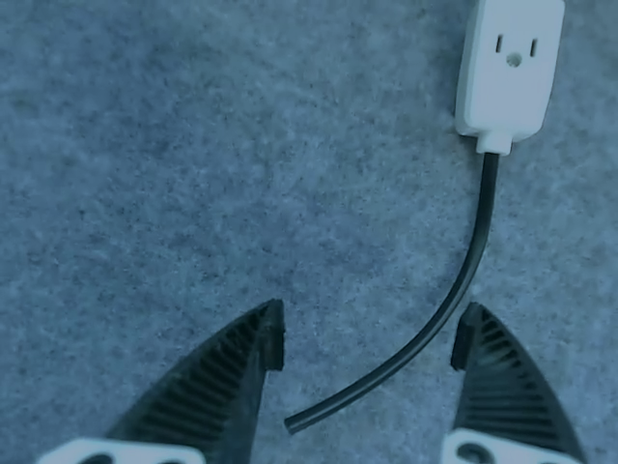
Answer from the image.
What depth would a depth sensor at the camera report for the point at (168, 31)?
16.8 cm

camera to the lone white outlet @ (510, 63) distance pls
15.1 cm

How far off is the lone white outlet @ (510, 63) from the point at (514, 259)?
6.9 cm

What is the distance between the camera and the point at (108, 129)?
16.1 cm

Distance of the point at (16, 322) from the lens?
14.8 cm

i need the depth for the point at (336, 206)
16.0 cm

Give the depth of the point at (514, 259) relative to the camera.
16.1 cm

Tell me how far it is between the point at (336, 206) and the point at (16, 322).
11.7 cm

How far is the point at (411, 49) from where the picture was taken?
17.2 cm

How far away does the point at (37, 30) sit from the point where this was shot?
16.7 cm

